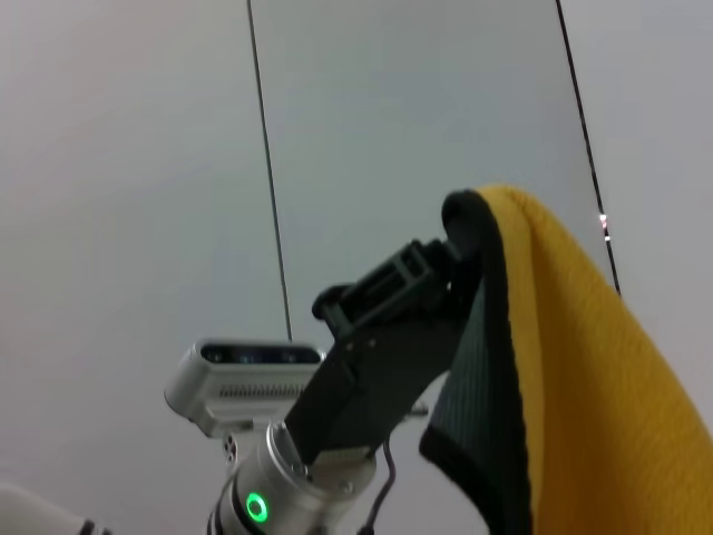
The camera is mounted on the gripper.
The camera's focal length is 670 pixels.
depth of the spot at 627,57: 73.9 cm
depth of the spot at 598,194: 81.5 cm
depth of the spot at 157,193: 81.9 cm
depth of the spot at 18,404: 75.6 cm
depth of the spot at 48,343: 77.5 cm
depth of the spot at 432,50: 84.8 cm
